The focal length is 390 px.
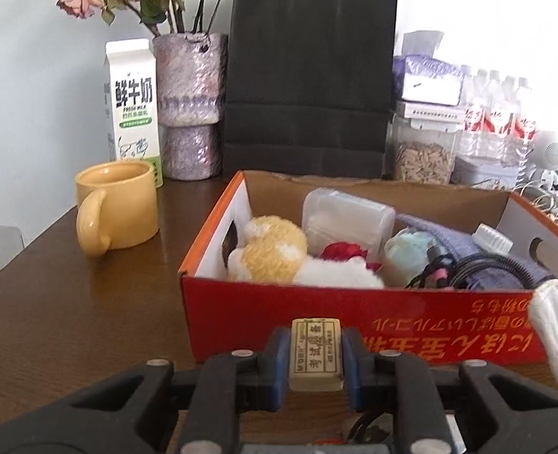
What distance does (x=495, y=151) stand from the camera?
63.8cm

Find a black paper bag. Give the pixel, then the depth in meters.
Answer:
(309, 73), 0.561 meters

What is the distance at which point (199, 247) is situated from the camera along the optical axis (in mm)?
261

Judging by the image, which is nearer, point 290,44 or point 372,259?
point 372,259

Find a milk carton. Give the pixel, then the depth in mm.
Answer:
[134,100], 533 mm

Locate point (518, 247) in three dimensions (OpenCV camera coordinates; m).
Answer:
(0.266, 0.021, 0.378)

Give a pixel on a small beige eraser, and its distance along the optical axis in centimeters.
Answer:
[315,354], 12.8 centimeters

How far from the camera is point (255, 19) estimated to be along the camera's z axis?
537 millimetres

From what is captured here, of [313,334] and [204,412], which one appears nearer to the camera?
[204,412]

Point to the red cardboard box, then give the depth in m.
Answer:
[372,315], 0.226 m

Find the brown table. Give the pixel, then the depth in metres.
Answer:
[58, 310], 0.305 metres

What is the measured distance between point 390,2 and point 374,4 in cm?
2.5

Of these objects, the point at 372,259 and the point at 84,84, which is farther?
the point at 84,84

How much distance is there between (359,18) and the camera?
0.52 m

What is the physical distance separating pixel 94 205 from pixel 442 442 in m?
0.37

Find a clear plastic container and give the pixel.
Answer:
(346, 218)

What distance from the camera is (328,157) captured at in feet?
1.98

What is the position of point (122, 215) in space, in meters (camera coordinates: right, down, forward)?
(-0.167, -0.013, 0.394)

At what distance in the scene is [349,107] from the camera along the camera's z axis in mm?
572

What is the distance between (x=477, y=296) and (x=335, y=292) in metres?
0.09

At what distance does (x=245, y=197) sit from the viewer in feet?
1.40

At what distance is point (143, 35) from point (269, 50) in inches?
10.66

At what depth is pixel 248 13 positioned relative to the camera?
533mm
